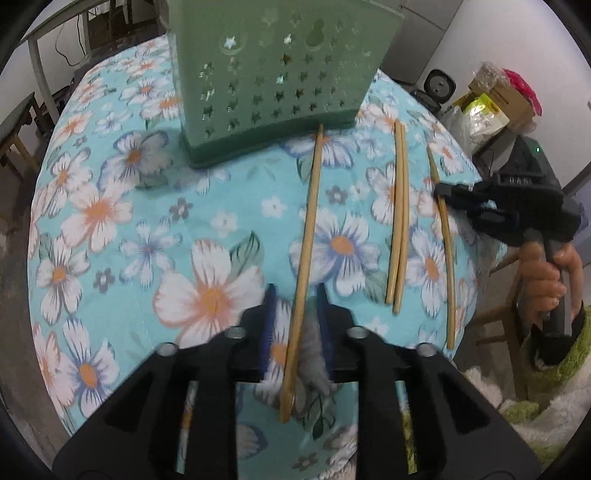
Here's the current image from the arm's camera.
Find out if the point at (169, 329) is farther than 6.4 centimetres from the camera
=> yes
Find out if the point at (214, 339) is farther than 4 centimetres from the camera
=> yes
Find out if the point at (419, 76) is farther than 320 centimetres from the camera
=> no
